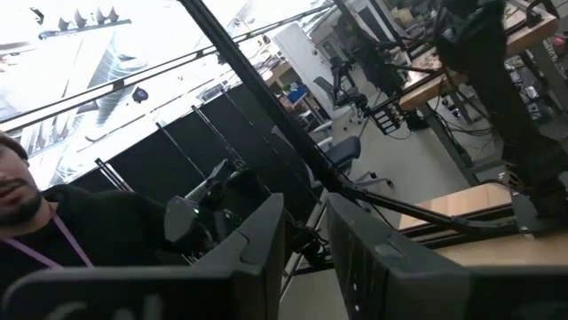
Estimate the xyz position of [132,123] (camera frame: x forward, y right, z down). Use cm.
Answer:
(317.2, -166.0, -39.4)

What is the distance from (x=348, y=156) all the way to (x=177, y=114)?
152.8 centimetres

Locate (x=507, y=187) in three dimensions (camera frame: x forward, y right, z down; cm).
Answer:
(67.0, 53.3, 6.7)

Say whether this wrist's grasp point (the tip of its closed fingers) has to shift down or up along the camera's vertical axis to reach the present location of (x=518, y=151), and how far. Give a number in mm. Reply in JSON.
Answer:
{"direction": "up", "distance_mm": 30}

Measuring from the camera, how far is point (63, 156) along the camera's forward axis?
2.86 m

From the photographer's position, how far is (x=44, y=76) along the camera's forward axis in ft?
6.72

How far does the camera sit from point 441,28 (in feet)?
1.36

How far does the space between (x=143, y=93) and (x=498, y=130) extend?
337.1cm

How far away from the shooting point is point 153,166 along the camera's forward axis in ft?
6.79

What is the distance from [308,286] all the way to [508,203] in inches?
78.77

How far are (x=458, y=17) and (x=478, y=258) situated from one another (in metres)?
0.47

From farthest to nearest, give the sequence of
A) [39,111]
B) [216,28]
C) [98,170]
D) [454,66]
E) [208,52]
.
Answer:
[208,52], [39,111], [98,170], [216,28], [454,66]

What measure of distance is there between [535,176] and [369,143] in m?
3.24

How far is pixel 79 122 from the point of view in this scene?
9.660ft

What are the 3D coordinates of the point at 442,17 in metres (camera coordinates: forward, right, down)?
(0.406, 0.230, -0.202)

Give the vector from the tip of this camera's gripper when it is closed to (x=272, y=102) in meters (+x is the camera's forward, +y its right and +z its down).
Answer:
(0.556, -0.031, -0.148)

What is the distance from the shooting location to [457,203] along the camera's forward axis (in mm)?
740

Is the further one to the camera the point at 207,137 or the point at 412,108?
the point at 207,137

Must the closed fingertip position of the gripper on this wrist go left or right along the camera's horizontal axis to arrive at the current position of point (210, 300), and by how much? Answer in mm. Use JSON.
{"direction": "left", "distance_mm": 19}

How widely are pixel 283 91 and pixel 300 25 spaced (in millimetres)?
1061

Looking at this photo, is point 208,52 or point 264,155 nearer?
point 264,155

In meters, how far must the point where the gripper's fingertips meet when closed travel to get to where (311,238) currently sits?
0.83

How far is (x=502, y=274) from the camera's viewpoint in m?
0.04

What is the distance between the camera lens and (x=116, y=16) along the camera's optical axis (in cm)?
216.0

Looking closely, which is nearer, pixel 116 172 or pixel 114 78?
pixel 116 172

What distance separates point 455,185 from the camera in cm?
195.6

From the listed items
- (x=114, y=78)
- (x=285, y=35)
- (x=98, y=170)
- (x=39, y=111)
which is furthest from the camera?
(x=285, y=35)
